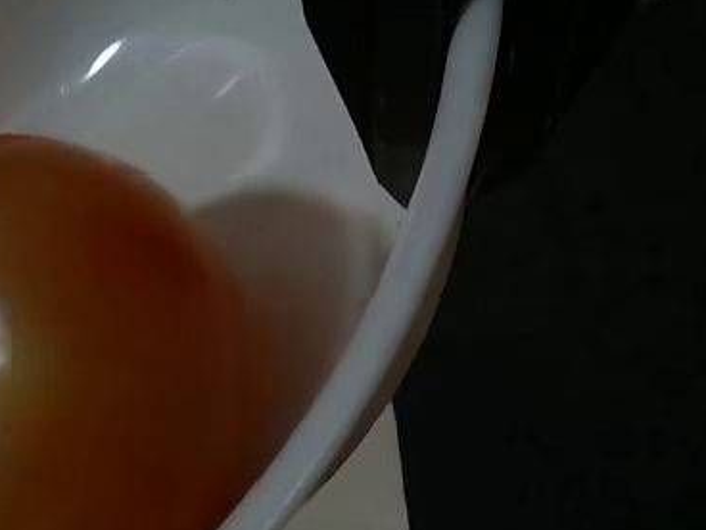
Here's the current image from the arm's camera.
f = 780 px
Given point (292, 102) and the red-orange tomato at (6, 385), return the one closer to the camera.
The red-orange tomato at (6, 385) is in front.
Tell me how far into the scene point (70, 459) sits, measured from the camera.
10 centimeters from the camera.
Please report the distance between the lens and point (580, 300).
Estimated at 43 centimeters.
Tell me by how much point (171, 306) is farther from the camera than point (480, 47).
The gap is 3 centimeters.
Estimate the true distance between point (89, 379) and the red-orange tomato at (6, 385).
Roughly 1 centimeter.
